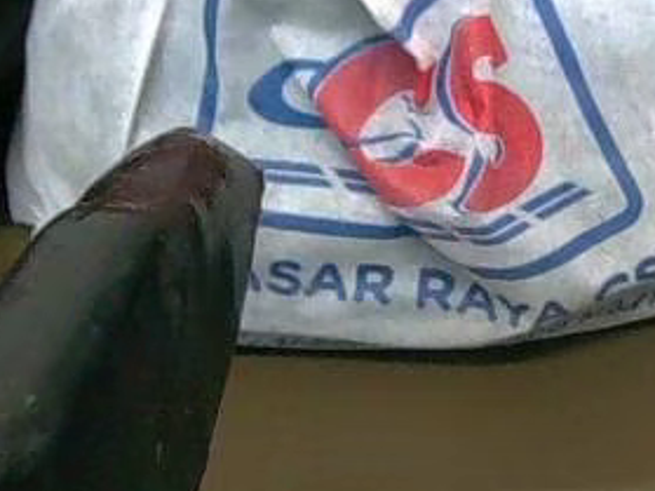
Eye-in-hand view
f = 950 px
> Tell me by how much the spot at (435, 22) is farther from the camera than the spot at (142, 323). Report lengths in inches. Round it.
9 inches
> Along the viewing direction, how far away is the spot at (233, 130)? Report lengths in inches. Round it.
13 inches
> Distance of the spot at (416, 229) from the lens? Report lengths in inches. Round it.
12 inches
